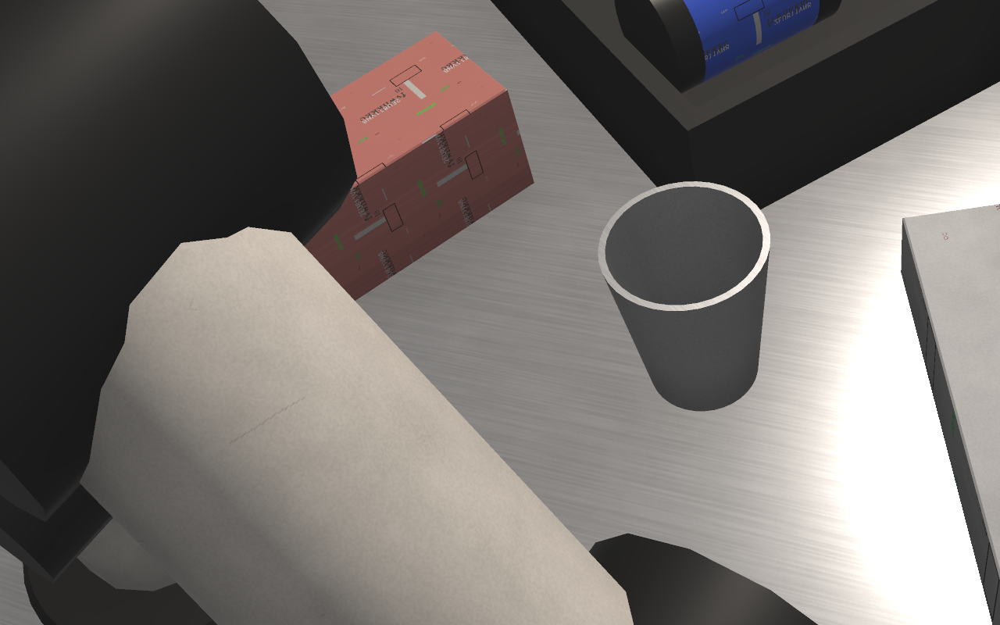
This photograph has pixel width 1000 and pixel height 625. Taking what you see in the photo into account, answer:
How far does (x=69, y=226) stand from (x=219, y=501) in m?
0.07

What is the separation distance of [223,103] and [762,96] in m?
0.35

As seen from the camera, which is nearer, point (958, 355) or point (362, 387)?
point (362, 387)

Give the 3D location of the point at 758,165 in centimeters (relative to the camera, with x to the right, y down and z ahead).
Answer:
(12.5, -7.1, 61.8)

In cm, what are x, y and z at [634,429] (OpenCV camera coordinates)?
(6.1, 5.3, 57.6)

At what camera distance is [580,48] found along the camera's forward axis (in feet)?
2.20

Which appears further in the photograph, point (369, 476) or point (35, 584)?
point (35, 584)

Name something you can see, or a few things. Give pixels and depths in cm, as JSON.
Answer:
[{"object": "cup", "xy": [686, 267], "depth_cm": 57.5}]

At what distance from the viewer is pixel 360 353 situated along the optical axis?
30.6 centimetres

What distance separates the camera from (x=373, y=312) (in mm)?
656

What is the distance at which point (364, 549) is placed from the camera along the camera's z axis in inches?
11.41

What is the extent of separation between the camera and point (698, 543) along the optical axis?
0.53 m

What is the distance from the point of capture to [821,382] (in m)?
0.57

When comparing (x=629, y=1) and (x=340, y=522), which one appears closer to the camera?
(x=340, y=522)

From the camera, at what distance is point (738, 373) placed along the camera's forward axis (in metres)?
0.56

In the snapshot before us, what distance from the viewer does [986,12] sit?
619mm

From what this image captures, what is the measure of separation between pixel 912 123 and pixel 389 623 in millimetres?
460

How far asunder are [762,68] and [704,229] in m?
0.18
